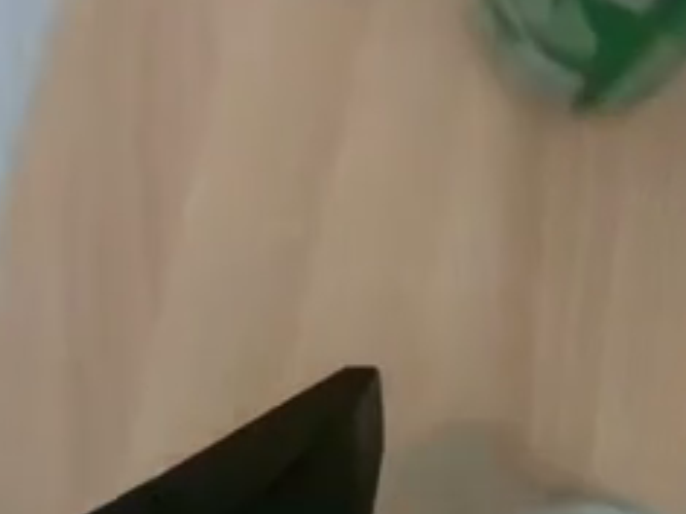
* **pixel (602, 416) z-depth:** 10.1 inches.
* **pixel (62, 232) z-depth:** 10.3 inches.
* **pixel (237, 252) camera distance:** 10.3 inches.
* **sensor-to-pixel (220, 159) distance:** 10.4 inches.
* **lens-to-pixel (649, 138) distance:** 10.4 inches.
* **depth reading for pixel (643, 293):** 10.3 inches.
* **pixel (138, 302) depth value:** 10.2 inches.
